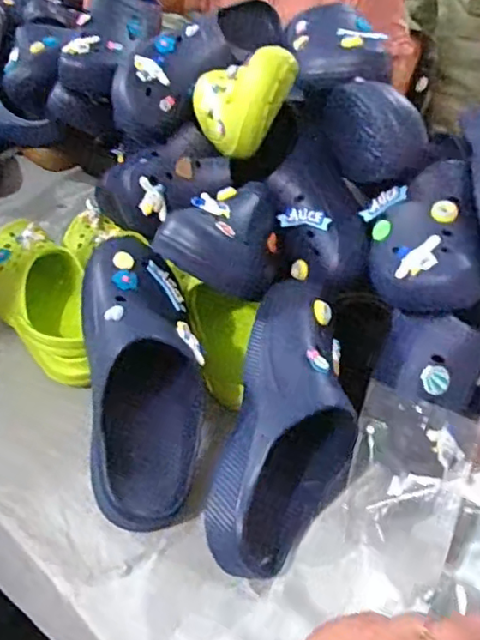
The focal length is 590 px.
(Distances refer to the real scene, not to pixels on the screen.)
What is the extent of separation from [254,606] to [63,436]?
0.845 ft

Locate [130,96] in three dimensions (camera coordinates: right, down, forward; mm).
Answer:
(-158, -324, 820)

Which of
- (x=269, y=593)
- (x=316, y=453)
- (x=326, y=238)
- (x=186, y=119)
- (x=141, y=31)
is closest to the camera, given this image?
(x=269, y=593)

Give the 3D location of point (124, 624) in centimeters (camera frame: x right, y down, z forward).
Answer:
(-10.0, 25.5, 50.6)

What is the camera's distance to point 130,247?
668 millimetres

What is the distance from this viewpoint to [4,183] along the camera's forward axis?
1012 millimetres

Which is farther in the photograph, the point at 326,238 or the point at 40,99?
the point at 40,99

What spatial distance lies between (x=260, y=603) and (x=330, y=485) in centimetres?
13.5

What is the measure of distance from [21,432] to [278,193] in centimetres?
41.8

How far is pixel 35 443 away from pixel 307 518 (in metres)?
0.296

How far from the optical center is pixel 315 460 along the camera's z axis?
61.2cm

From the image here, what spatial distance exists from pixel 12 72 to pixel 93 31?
0.175m

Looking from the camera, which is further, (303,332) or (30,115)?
(30,115)

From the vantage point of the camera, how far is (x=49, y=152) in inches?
40.19

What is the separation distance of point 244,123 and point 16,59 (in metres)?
0.551

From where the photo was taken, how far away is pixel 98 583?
522 mm

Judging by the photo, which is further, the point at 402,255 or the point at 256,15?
the point at 256,15

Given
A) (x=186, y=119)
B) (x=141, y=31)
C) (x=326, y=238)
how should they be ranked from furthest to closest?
(x=141, y=31)
(x=186, y=119)
(x=326, y=238)

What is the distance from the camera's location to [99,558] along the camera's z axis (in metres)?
0.540

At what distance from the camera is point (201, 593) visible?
54.7 cm

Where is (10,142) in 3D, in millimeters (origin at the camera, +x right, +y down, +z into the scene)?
(-409, -317, 984)

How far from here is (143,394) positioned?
0.573 meters

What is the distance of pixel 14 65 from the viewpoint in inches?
37.72
